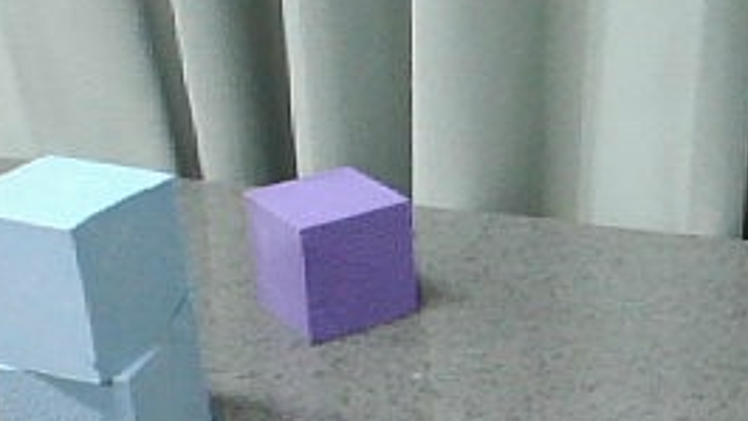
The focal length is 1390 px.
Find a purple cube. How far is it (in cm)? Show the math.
Location: (328, 233)
Edges: (324, 173), (346, 335)
Size in the image = sqrt((346 - 324)**2 + (335 - 173)**2) = 163 px
Physical size ~ 8.1 cm
Distance = focal length * physical size / size in the image = 1390 * 8.1 / 163 = 69.1 cm
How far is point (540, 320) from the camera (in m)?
0.68
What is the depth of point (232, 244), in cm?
76.5
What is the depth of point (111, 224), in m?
0.50
